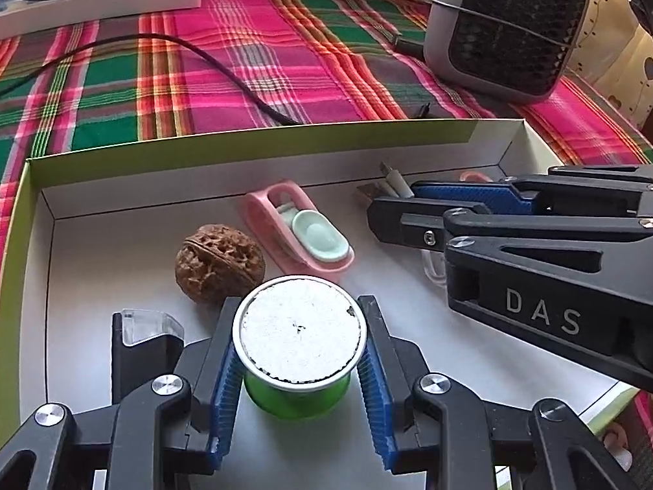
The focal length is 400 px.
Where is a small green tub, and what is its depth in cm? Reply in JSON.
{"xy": [296, 399], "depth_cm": 9.6}
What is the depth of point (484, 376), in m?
0.130
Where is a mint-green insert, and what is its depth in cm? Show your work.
Location: (299, 234)
Edge pixels: (293, 210), (339, 260)
Span in pixels = sqrt((339 - 293)^2 + (260 - 210)^2) = 68 px
Actual span ≈ 2.4 cm
Depth = focal length * actual span / span in pixels = 400 * 2.4 / 68 = 14.1 cm
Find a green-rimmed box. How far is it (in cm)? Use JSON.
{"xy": [30, 260], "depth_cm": 11.7}
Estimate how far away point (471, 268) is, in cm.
8.9
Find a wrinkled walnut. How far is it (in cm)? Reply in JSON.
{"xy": [219, 263], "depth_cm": 12.3}
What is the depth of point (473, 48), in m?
0.247
